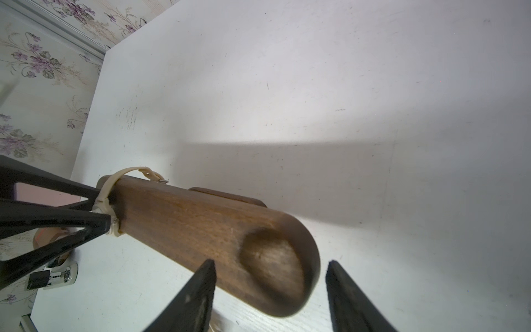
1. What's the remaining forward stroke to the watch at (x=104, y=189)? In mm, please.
85 mm.
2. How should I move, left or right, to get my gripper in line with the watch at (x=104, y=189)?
Left.
